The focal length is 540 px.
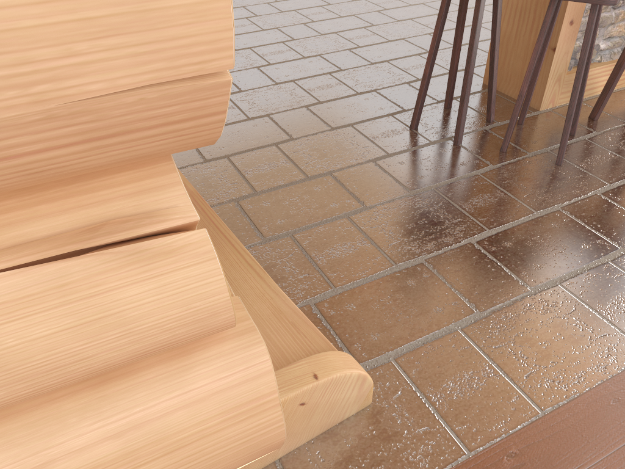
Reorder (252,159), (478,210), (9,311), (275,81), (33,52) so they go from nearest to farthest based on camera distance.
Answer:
1. (33,52)
2. (9,311)
3. (478,210)
4. (252,159)
5. (275,81)

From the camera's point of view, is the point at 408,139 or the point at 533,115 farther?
the point at 533,115

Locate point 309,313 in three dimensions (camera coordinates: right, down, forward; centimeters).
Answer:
(-1, 31, 209)

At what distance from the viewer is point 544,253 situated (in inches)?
93.1

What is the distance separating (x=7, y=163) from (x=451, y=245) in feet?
6.91

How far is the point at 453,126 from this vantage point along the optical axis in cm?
335

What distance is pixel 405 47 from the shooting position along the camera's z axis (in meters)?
4.49

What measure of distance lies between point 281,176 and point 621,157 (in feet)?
6.21

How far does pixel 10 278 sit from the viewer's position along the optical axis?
617mm

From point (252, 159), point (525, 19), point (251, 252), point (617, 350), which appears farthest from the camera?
point (525, 19)

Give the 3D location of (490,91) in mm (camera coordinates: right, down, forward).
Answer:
(1070, -857, 3254)

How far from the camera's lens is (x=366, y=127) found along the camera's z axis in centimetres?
334

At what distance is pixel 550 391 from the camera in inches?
70.8

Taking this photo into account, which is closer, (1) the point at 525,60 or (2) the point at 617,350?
(2) the point at 617,350

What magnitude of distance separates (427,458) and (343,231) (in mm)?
1138

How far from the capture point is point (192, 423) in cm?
82

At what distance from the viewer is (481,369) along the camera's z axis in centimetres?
187

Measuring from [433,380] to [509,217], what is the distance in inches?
42.3

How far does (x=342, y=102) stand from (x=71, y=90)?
10.7 feet

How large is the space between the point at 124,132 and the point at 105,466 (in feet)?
1.65

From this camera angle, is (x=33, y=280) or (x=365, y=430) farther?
(x=365, y=430)

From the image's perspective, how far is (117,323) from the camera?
26.8 inches

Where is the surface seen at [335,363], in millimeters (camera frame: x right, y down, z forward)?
(69, 382, 1601)
